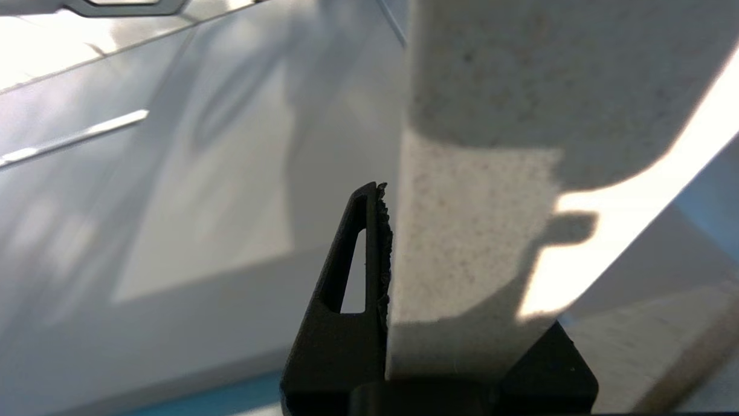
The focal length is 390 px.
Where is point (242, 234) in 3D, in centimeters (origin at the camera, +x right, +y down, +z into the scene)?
(-8.4, 1.7, 25.7)

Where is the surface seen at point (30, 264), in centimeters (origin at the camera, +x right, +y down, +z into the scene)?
(-25.3, 4.2, 28.9)

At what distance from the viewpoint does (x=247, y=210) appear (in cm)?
27.0

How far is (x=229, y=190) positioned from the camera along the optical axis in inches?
11.30

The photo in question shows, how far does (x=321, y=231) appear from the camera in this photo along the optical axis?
242 mm

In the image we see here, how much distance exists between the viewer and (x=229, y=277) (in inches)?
9.47

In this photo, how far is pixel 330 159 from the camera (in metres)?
0.285

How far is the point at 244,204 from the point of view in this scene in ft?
0.898

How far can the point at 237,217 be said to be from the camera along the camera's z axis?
267mm

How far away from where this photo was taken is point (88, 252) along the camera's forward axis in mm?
281

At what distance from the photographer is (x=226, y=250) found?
25.2 cm
